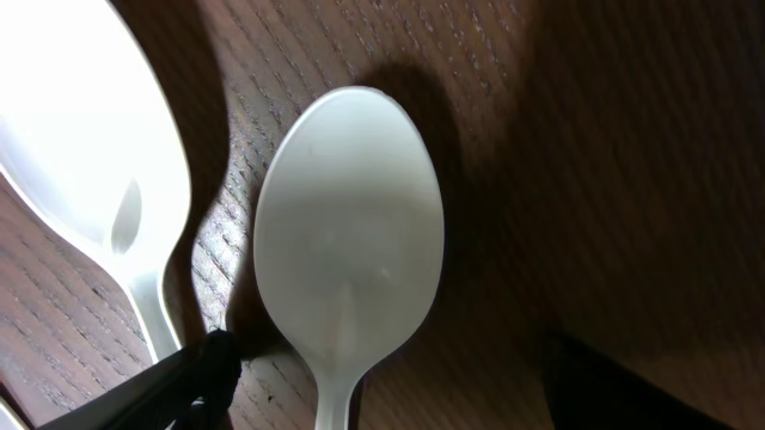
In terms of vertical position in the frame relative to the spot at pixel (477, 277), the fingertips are further down.
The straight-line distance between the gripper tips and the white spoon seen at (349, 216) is 3.7 centimeters.
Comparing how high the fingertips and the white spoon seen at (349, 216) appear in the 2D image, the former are lower.
